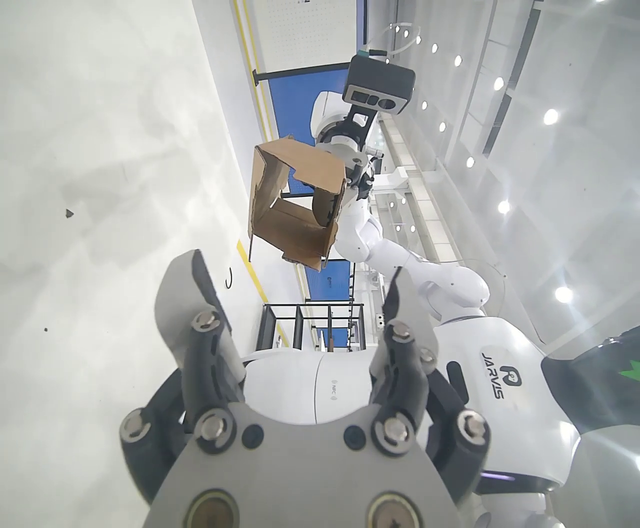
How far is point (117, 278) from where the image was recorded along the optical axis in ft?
0.842

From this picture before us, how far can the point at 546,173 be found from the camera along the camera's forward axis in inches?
134.05

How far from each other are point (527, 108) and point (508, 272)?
8.969ft

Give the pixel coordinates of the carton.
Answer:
(295, 204)

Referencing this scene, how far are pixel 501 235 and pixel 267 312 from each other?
4.561 metres

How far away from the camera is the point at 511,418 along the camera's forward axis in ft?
1.073

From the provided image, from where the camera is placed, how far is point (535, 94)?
3343 mm

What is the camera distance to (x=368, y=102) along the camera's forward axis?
0.248 meters

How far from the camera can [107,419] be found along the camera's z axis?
0.235 m

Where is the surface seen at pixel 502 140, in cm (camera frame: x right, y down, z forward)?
(352.4, -229.1, 405.3)

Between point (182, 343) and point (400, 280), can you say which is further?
point (400, 280)

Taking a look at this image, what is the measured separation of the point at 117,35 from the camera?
0.240 metres

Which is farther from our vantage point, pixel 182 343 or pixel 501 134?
pixel 501 134

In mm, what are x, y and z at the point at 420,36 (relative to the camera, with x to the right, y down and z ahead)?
(2810, -5697, 5459)

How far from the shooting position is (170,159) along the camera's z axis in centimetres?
34.8

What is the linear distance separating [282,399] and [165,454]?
49.0cm

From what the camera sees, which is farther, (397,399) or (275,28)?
(275,28)

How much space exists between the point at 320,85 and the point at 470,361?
2861 mm
